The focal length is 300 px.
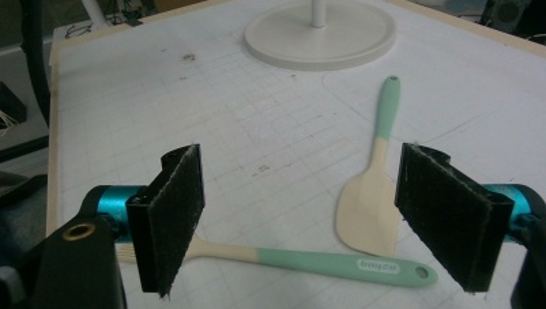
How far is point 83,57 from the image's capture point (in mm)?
433

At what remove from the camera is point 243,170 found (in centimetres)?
24.6

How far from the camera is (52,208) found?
241 millimetres

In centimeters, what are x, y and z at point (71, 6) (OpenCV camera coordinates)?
(-146.5, -108.0, 210.5)

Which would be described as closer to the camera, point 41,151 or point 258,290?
point 258,290

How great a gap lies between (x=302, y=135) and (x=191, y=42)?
26.6cm

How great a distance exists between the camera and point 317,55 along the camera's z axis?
0.351m

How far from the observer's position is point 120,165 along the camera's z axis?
10.36 inches

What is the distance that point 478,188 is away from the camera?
0.230 ft

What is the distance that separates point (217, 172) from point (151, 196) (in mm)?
177

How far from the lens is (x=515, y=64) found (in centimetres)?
32.3

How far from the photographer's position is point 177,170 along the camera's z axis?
85mm

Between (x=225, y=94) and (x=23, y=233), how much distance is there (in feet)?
0.882

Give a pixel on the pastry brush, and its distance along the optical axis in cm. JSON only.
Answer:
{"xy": [308, 259], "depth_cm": 18.2}

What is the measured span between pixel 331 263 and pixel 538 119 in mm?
234

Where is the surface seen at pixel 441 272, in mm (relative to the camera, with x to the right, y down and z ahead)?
(99, 70, 175)

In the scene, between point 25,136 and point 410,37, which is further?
point 25,136

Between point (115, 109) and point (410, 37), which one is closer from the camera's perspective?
point (115, 109)
